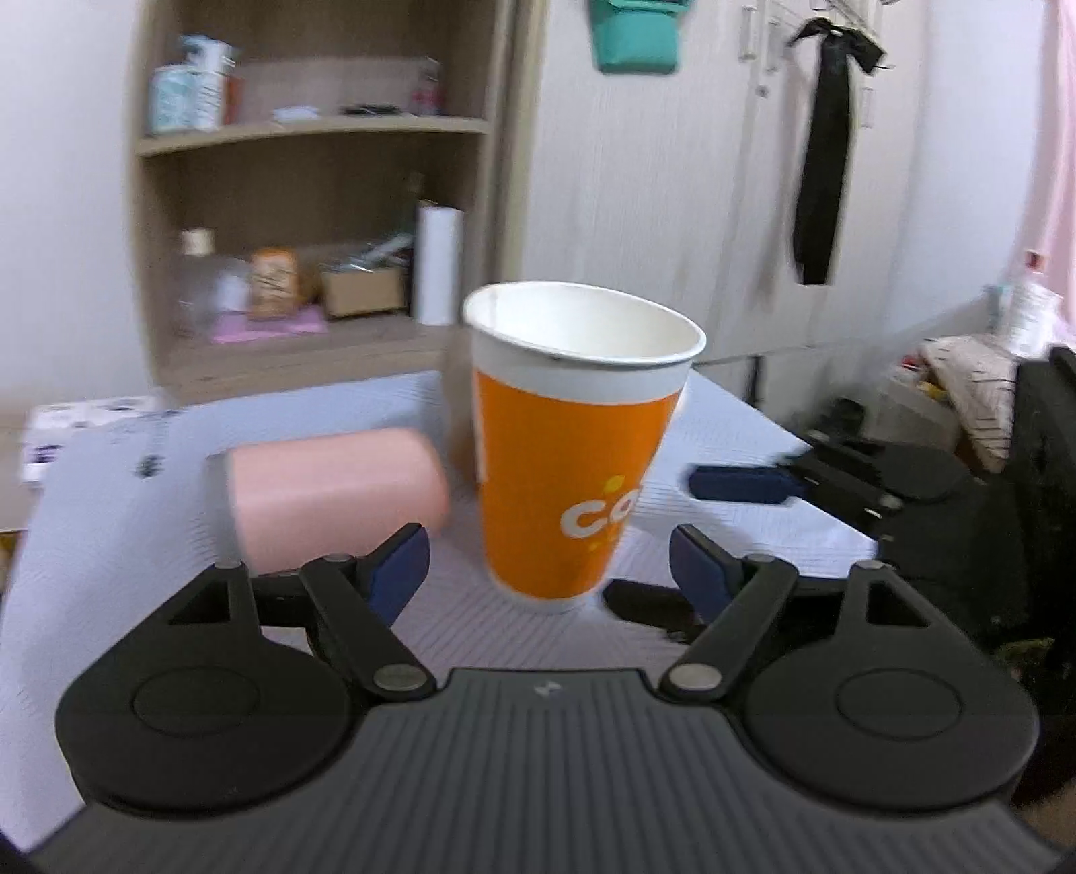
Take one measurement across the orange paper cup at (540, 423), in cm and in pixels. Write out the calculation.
Real span ≈ 12.9 cm
Opposite edges: (485, 551), (600, 288)
Span in the image = √((600 − 485)² + (551 − 288)²) = 287 px
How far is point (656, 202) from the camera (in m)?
0.68
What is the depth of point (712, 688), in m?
0.05
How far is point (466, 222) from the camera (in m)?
0.69
